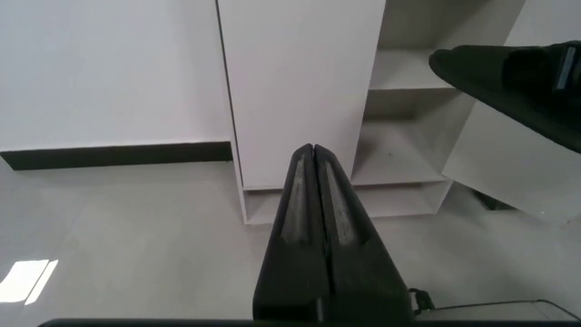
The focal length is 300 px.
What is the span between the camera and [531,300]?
0.50 m

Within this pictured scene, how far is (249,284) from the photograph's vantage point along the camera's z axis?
51.4cm

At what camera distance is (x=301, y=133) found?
1.390 feet

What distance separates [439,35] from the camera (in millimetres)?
525

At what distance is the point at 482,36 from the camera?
420 millimetres

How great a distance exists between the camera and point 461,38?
1.546ft

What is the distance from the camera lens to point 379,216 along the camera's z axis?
610 mm

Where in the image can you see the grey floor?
(137,226)
